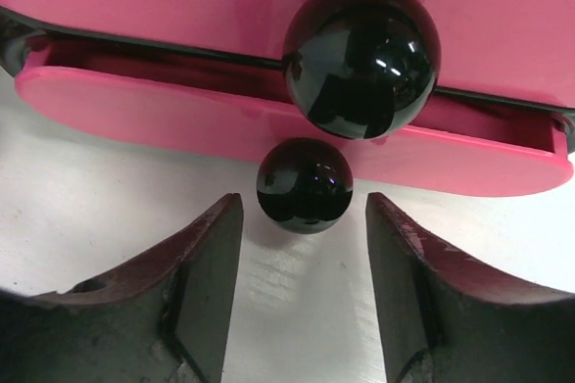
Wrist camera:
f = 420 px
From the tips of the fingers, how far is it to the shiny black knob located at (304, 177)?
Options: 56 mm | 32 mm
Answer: 32 mm
